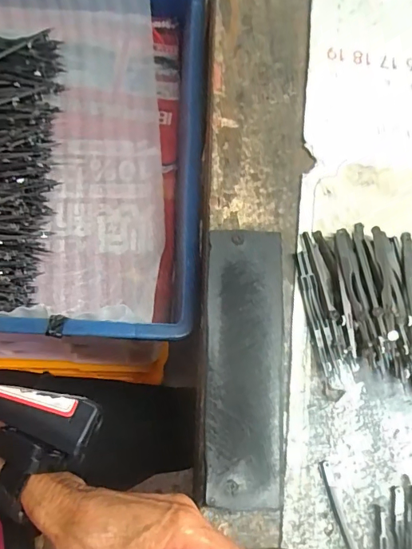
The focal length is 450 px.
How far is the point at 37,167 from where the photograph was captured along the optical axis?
45.9 cm

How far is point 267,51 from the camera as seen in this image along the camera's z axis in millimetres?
444

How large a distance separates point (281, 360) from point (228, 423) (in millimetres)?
66

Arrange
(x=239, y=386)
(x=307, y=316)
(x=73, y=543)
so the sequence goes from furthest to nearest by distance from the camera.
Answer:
1. (x=307, y=316)
2. (x=239, y=386)
3. (x=73, y=543)

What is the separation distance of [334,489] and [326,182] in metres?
0.25

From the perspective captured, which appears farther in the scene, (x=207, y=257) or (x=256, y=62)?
(x=256, y=62)

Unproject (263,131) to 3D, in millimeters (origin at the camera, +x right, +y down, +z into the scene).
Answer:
(48, -122, 422)

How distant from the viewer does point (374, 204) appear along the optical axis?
1.360 ft

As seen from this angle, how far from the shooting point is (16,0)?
530 millimetres

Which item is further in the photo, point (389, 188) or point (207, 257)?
point (389, 188)

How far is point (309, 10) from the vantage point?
46.1cm

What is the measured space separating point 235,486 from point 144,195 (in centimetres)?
32.5

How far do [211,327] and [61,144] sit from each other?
28.9 centimetres

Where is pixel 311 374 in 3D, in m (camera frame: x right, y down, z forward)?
(0.083, 0.080, 0.355)

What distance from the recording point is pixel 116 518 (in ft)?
0.73

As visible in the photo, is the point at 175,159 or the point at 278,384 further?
the point at 175,159

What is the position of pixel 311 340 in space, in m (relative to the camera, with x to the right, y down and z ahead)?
(0.084, 0.055, 0.364)

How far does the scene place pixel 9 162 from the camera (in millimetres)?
453

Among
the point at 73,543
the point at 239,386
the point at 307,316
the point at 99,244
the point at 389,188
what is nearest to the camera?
the point at 73,543

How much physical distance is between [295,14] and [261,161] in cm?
14.9

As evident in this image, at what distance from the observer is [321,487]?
32.6 cm

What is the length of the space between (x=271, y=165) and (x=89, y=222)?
19.9 centimetres

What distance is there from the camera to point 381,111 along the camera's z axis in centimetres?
44.5
